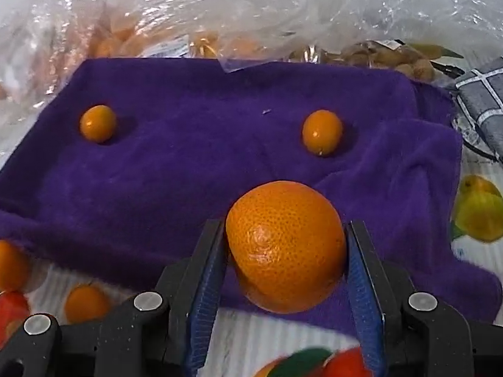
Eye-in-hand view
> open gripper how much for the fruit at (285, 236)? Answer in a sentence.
It measures about 3.4 cm.
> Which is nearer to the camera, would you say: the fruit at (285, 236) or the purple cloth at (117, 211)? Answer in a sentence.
The fruit sits closer.
